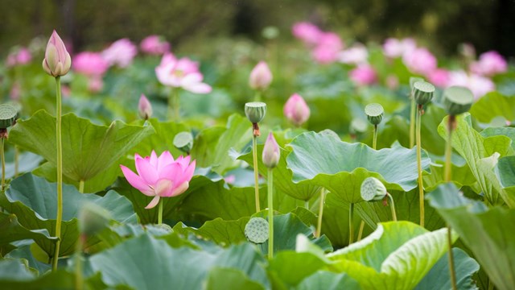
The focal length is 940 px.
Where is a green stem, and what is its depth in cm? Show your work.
Position in the image: (58, 173)
Edges: (55, 270), (59, 76)
Size in the image = √((59 - 55)² + (270 - 76)²) = 194 px
Actual size ≈ 54.0 cm
Distance from the camera = focal length × actual size / size in the image = 940 × 54.0 / 194 = 261.6 cm
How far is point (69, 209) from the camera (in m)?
2.80
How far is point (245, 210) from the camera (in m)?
3.05
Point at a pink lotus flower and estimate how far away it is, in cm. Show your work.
Position in the image: (160, 176)
Edges: (126, 178), (192, 173)
Size in the image = √((192 - 126)² + (178 - 173)²) = 66 px
Actual size ≈ 18.7 cm
Distance from the camera = focal length × actual size / size in the image = 940 × 18.7 / 66 = 266.3 cm
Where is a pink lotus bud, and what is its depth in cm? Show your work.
Position in the image: (56, 57)
Edges: (55, 31), (58, 76)
Size in the image = √((58 - 55)² + (76 - 31)²) = 45 px
Actual size ≈ 12.5 cm
Distance from the camera = focal length × actual size / size in the image = 940 × 12.5 / 45 = 261.1 cm
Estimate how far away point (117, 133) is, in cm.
290.7
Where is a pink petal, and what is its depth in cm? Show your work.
Position in the image: (137, 181)
Edges: (120, 166), (152, 196)
Size in the image = √((152 - 120)² + (196 - 166)²) = 44 px
Actual size ≈ 12.5 cm
Distance from the camera = focal length × actual size / size in the image = 940 × 12.5 / 44 = 267.0 cm
